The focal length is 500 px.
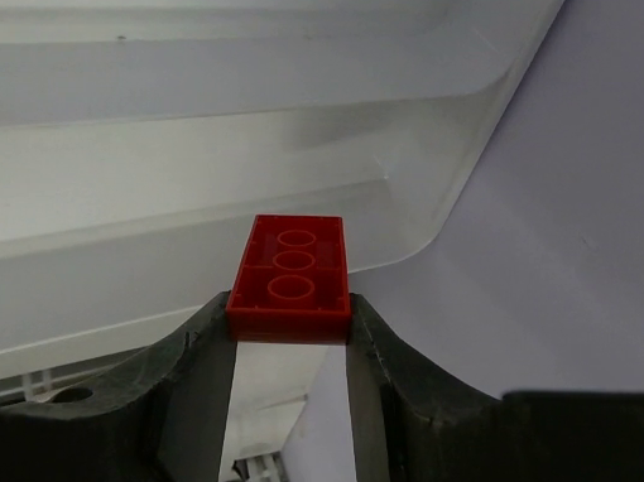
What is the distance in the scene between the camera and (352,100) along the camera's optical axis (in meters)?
0.147

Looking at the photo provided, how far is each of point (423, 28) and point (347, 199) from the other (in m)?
0.083

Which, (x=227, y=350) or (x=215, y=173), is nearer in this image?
(x=227, y=350)

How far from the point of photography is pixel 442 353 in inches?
9.04

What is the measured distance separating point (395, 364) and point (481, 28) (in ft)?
0.410

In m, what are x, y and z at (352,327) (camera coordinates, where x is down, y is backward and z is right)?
(0.021, -0.119, 0.007)

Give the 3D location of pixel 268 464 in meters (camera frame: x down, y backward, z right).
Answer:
(0.244, -0.536, -0.059)

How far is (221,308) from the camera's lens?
0.126 meters

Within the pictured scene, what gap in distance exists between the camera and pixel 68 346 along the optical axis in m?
0.257

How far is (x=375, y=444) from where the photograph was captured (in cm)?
7.7

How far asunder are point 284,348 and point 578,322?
8.27 inches

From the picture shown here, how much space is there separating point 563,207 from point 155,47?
0.134m

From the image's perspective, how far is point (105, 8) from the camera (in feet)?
0.433

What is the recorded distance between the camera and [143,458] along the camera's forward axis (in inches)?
2.53

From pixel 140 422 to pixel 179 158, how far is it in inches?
5.34

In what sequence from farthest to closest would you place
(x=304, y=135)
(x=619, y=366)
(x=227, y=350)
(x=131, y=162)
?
(x=304, y=135) → (x=131, y=162) → (x=619, y=366) → (x=227, y=350)

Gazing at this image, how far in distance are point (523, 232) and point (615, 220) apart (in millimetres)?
35

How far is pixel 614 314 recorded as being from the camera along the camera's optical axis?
149mm

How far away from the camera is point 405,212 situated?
0.229m

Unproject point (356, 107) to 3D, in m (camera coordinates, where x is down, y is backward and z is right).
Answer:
(-0.053, -0.198, 0.014)

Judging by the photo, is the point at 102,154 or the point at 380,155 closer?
the point at 102,154

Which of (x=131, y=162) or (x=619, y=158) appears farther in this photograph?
(x=131, y=162)

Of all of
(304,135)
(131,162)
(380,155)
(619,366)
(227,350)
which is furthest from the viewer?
(380,155)
